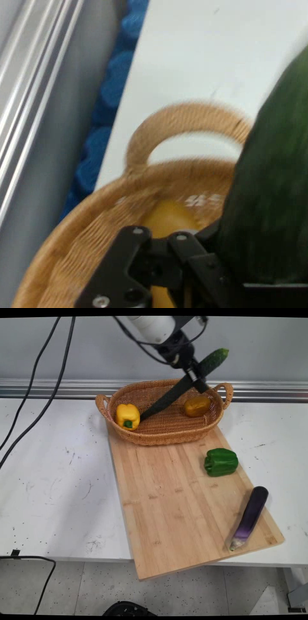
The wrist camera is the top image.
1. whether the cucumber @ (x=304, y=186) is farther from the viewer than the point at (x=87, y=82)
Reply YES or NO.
NO.
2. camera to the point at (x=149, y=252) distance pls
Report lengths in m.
Looks like 0.136 meters.
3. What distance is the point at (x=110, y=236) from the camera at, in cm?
Its depth is about 32.2 centimeters.
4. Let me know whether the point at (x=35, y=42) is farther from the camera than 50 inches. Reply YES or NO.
NO.
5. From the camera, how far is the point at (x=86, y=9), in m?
0.678 meters from the camera.
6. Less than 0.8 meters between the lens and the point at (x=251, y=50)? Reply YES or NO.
YES.
